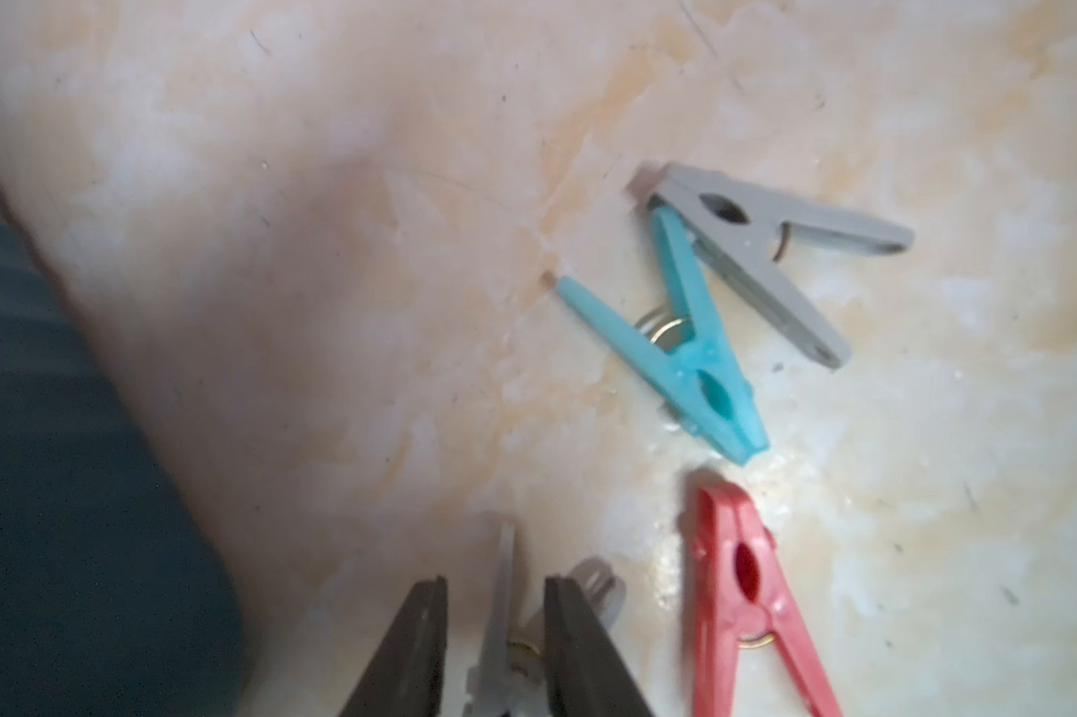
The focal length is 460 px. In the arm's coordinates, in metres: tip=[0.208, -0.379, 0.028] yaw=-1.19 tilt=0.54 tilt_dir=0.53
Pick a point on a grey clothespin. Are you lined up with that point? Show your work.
Grey clothespin: at (740, 218)
Where the gripper would land: (497, 568)
Offset right in the picture ≈ 0.059 m
Offset up in the picture ≈ 0.081 m
Picture right, in the arm's axes = (cos(yaw), sin(yaw)) = (cos(-1.19), sin(-1.19)) = (0.372, -0.928)
Picture up, in the arm's axes = (-sin(yaw), cos(yaw)) = (0.928, 0.372)
Move = offset right * picture right + offset up * picture up = 0.059 * (0.372, -0.928) + 0.081 * (0.928, 0.372) = (0.097, -0.025) m
New position = tip + move = (0.208, -0.379) + (0.097, -0.025) = (0.305, -0.404) m
Distance to move = sqrt(0.097^2 + (-0.025)^2) = 0.100 m
Lined up (within 0.02 m)? 0.100 >= 0.02, so no
